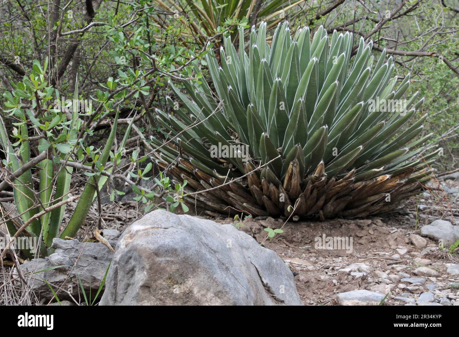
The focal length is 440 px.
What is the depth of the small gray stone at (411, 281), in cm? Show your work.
Opposite edges: (400, 279), (425, 281)
Real size ≈ 16.1 cm
Size in the image = √((425 − 400)² + (281 − 279)²) = 25 px
Distance = focal length × real size ÷ size in the image = 440 × 16.1 ÷ 25 = 283.4 cm
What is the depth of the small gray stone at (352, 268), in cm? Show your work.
Opposite edges: (338, 270), (371, 269)
Real size ≈ 22.4 cm
Size in the image = √((371 − 338)² + (270 − 269)²) = 33 px
Distance = focal length × real size ÷ size in the image = 440 × 22.4 ÷ 33 = 298.7 cm
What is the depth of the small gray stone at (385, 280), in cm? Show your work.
Opposite edges: (378, 279), (392, 282)
Real size ≈ 9.0 cm
Size in the image = √((392 − 378)² + (282 − 279)²) = 14 px
Distance = focal length × real size ÷ size in the image = 440 × 9.0 ÷ 14 = 282.9 cm
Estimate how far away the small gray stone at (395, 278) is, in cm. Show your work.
Opposite edges: (388, 277), (400, 280)
Real size ≈ 8.1 cm
Size in the image = √((400 − 388)² + (280 − 277)²) = 12 px
Distance = focal length × real size ÷ size in the image = 440 × 8.1 ÷ 12 = 297.0 cm
